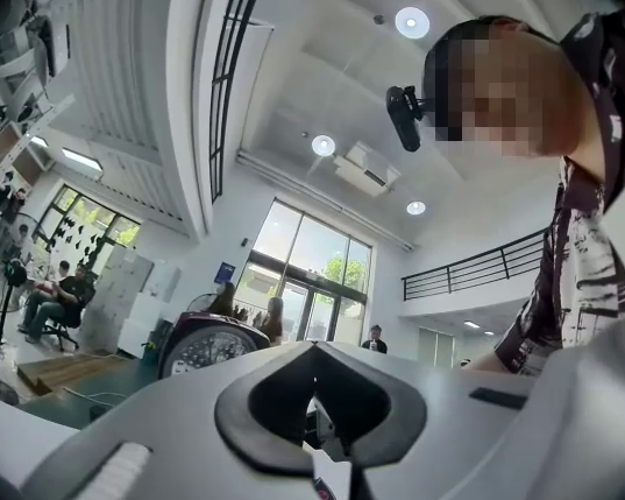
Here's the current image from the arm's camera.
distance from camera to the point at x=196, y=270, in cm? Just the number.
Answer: 305.4
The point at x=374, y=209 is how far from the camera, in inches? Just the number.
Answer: 226.4
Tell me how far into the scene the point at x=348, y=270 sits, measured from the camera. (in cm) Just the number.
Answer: 516.0
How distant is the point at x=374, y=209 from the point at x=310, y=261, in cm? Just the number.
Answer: 296.2
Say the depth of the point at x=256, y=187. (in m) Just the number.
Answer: 4.366
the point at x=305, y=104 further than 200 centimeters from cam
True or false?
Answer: true
